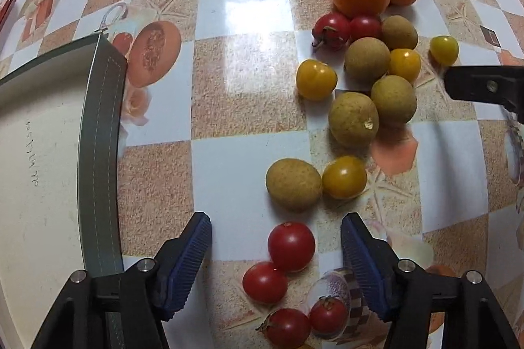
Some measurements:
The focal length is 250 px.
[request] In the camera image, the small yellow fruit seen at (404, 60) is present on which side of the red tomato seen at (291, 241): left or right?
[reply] right
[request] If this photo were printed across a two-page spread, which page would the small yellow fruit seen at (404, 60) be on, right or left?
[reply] right
